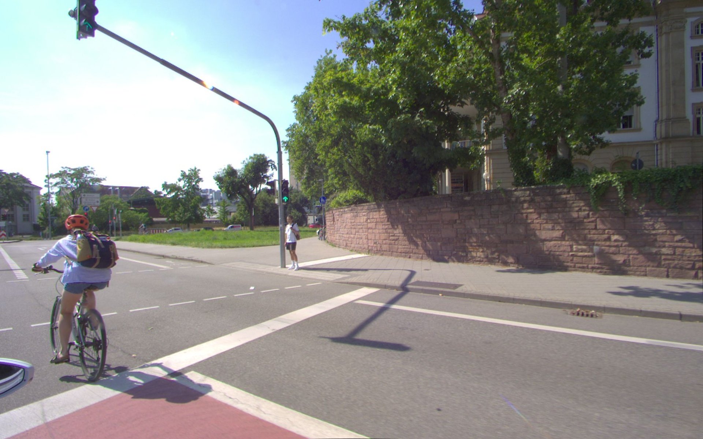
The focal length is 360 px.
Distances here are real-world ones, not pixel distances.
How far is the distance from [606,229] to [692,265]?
5.95 ft

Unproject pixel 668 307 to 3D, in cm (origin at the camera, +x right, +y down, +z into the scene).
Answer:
(556, 137, 632)

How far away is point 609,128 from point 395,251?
27.6 feet

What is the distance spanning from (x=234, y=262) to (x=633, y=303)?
13646mm

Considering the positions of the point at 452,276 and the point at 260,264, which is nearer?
the point at 452,276

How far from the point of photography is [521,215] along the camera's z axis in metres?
10.8

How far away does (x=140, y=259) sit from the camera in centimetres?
1780

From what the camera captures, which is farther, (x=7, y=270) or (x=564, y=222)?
(x=7, y=270)

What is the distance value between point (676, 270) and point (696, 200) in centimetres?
160

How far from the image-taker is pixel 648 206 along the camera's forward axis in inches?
344

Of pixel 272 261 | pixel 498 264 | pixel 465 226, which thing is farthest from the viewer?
pixel 272 261

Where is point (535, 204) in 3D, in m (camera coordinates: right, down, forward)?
(5.37, -0.60, 10.51)

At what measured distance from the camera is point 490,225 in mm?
11545

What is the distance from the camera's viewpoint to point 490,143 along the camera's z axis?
37.1 feet

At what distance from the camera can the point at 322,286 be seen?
9454 mm

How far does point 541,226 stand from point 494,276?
87.8 inches

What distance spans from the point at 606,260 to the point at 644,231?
3.55 feet

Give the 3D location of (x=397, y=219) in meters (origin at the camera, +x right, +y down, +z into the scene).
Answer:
(1.90, -0.28, 15.03)

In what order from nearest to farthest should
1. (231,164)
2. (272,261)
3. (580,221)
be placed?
(580,221) → (272,261) → (231,164)

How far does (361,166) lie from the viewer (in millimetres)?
14147

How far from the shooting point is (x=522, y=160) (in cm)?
1118

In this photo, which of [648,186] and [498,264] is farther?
[498,264]

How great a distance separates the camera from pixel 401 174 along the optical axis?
1342 centimetres
